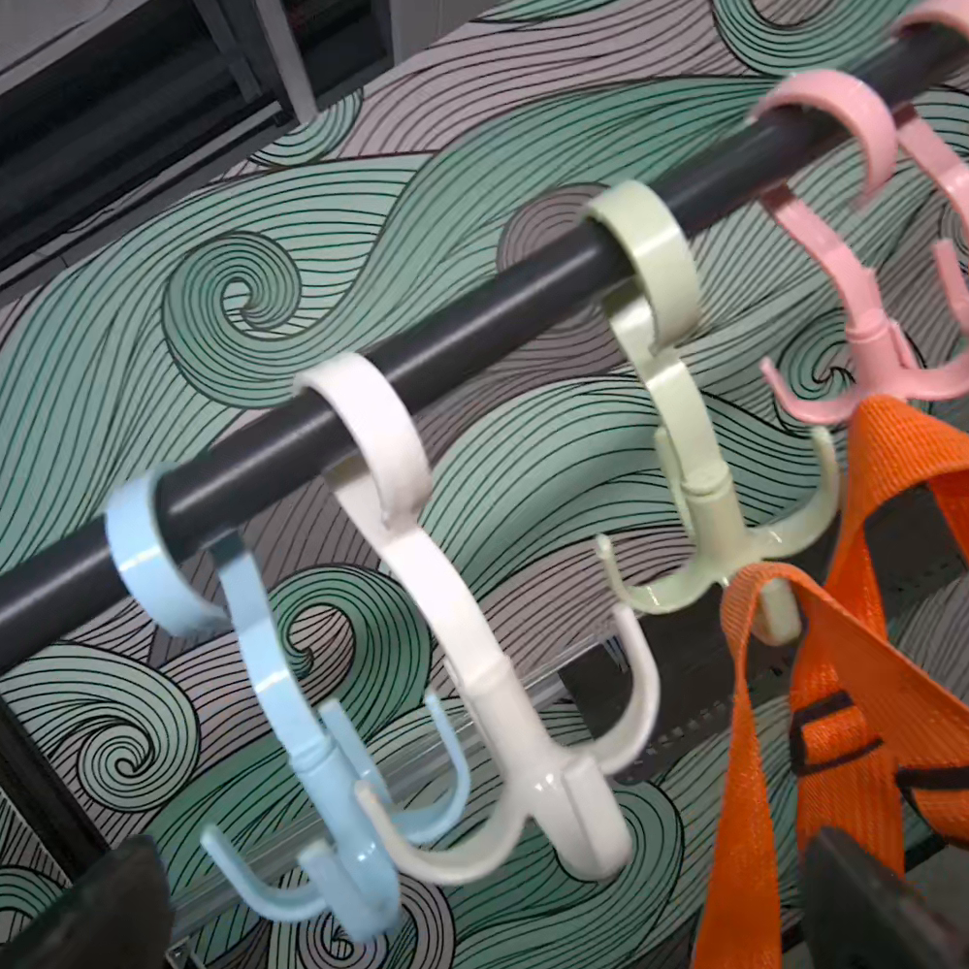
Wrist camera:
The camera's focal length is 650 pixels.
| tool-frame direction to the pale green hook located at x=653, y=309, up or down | up |
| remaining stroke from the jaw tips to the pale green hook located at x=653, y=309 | 10.5 cm |
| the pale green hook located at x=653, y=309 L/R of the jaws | right |
